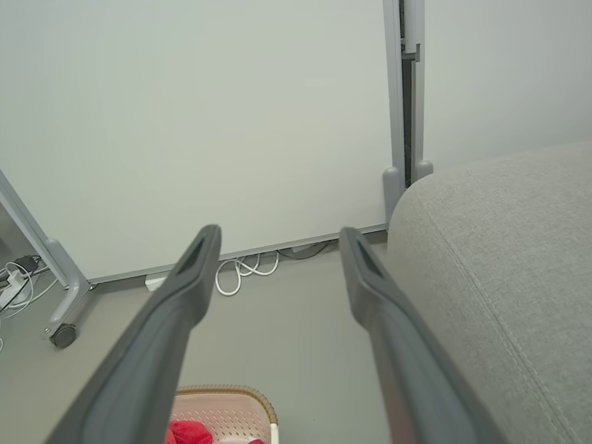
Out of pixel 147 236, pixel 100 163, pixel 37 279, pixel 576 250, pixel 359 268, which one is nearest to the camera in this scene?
pixel 359 268

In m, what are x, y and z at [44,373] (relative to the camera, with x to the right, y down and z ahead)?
(-0.659, 0.398, 0.737)

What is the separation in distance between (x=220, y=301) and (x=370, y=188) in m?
0.509

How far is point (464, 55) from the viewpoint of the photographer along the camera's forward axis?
24.59 inches

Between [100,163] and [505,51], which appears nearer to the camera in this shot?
[505,51]

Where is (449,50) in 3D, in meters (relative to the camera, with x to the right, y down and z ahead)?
(0.317, -0.353, 0.619)

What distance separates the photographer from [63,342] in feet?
2.605

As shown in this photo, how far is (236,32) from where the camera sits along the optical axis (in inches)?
23.09

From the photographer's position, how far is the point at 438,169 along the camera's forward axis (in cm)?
76.7

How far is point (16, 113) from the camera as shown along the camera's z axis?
0.644m

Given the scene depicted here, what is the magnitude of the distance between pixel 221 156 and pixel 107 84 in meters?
0.283

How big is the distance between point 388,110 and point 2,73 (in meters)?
0.854

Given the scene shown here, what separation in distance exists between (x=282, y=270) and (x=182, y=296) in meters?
0.827

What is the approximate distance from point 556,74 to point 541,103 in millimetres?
64

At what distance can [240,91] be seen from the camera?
645mm

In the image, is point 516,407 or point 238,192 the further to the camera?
point 238,192

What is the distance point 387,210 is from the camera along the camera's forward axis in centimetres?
82.2

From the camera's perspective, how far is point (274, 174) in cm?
75.3

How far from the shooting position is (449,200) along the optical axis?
400mm

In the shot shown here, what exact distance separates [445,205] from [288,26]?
46.1 cm

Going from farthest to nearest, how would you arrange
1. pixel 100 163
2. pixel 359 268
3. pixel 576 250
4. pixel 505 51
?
pixel 100 163
pixel 505 51
pixel 576 250
pixel 359 268

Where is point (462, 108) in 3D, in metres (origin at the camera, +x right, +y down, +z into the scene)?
(0.375, -0.258, 0.685)
